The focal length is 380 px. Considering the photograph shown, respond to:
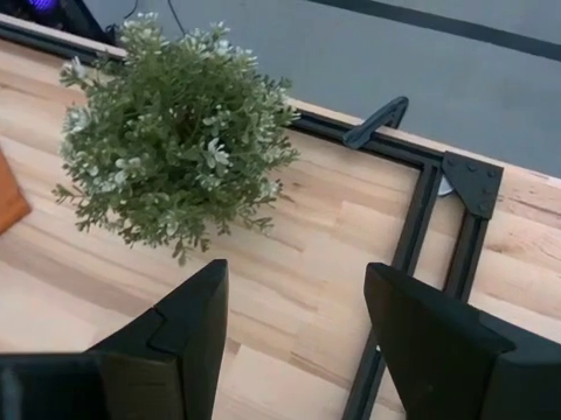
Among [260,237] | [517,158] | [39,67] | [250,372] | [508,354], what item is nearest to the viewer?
[508,354]

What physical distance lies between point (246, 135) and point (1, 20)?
502mm

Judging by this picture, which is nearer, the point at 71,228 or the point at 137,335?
the point at 137,335

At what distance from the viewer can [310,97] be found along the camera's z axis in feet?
4.732

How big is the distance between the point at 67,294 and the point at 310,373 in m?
0.281

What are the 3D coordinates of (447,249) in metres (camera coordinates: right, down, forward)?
(0.174, 0.041, 0.411)

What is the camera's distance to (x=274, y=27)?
1.546m

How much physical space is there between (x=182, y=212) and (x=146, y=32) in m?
0.124

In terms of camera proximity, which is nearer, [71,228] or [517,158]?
[71,228]

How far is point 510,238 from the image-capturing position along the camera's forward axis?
412mm

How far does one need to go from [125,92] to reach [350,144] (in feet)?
0.829

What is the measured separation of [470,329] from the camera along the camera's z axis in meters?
0.069

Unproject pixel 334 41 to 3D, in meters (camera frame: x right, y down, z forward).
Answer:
(0.210, -0.661, 1.512)

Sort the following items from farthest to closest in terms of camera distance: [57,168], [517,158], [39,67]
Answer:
[517,158] > [39,67] > [57,168]

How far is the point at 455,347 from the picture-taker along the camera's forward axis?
7.0 centimetres

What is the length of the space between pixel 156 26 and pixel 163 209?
12.5cm

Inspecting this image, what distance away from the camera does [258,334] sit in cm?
39.4

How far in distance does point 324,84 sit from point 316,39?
21.1cm

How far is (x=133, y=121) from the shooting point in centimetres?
24.0

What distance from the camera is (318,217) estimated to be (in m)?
0.430

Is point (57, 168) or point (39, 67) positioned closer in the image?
point (57, 168)

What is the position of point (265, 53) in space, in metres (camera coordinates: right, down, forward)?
(-0.060, -0.622, 1.512)

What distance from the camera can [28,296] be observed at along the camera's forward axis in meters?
0.414
